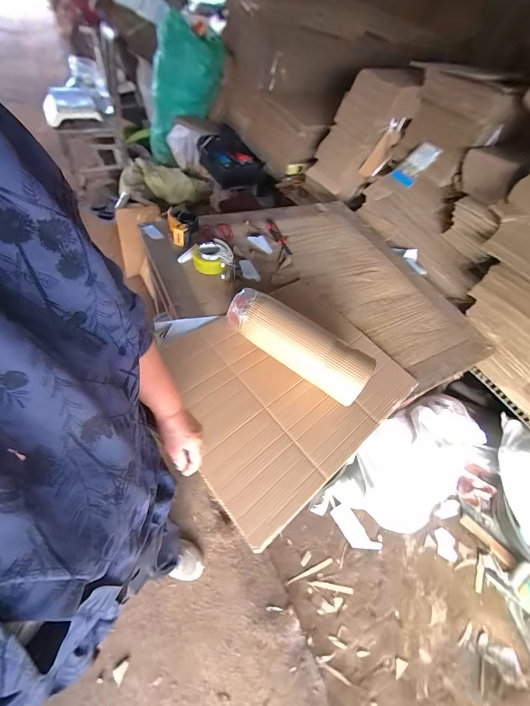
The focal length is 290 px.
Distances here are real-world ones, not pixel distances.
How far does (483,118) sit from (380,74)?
35.9 cm

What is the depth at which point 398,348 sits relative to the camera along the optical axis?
91.1 cm

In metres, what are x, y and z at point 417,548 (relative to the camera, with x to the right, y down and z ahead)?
(0.581, 0.745, 1.099)

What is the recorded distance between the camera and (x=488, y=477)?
45.71 inches

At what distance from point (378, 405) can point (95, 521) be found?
72.0 cm

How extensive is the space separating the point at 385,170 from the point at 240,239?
2.382ft

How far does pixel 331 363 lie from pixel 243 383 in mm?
234

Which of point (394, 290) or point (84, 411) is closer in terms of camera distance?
point (84, 411)

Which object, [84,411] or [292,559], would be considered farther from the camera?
[292,559]

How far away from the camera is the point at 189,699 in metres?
0.84

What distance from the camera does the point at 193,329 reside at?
32.51 inches

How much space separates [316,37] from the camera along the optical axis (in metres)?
1.13

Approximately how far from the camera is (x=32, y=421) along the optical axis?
163 millimetres

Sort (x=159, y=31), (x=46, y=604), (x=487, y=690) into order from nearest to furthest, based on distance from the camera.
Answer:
(x=46, y=604)
(x=487, y=690)
(x=159, y=31)

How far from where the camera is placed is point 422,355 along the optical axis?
90.2 cm

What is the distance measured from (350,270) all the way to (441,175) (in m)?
0.48

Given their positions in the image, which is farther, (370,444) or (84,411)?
(370,444)

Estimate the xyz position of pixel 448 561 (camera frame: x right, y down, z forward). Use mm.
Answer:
(682, 775, 1074)

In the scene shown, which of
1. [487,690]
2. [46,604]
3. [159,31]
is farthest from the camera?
[159,31]

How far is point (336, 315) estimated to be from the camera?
3.141ft

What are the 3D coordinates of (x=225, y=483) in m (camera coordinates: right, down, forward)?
(-0.086, 0.284, 0.627)

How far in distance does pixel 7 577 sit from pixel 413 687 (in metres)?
1.32

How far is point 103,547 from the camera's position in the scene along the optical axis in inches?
7.44
